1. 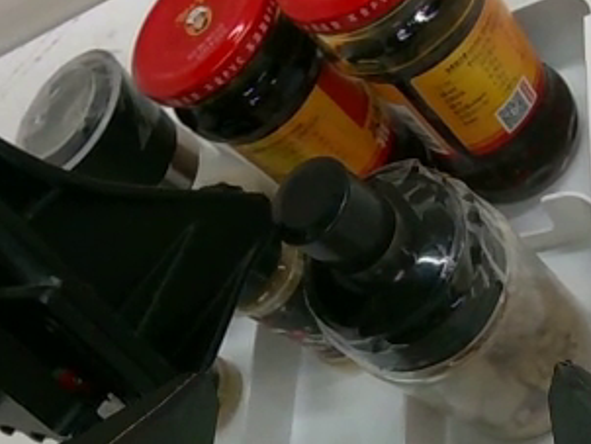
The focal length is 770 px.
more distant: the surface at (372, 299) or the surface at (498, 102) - The surface at (498, 102)
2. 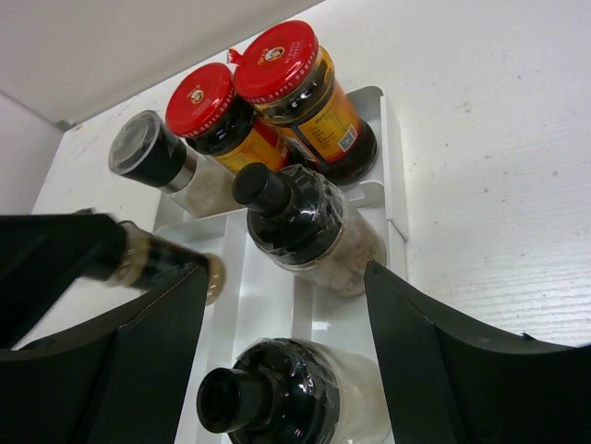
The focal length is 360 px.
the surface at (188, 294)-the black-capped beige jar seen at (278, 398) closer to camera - The surface at (188, 294)
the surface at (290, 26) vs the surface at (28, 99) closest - The surface at (290, 26)
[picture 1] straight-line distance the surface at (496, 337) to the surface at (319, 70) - 13.2 cm
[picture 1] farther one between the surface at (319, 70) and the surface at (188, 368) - The surface at (319, 70)
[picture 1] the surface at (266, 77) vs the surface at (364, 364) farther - The surface at (266, 77)
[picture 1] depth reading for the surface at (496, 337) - 21.6 cm
